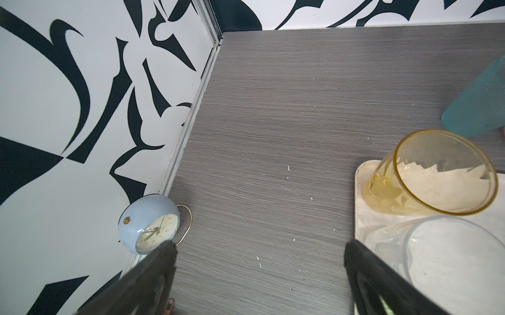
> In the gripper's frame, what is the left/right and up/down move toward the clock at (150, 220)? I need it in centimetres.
16.2 left, 11.9 down
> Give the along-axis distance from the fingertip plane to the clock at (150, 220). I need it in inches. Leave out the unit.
5.2
